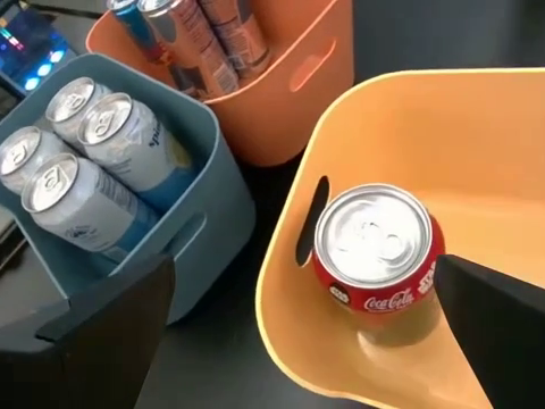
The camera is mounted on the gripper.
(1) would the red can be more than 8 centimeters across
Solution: no
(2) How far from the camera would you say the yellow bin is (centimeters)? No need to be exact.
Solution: The estimated depth of the yellow bin from the camera is 22 centimeters.
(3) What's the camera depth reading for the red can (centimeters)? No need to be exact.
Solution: The camera sees the red can at a depth of 17 centimeters.
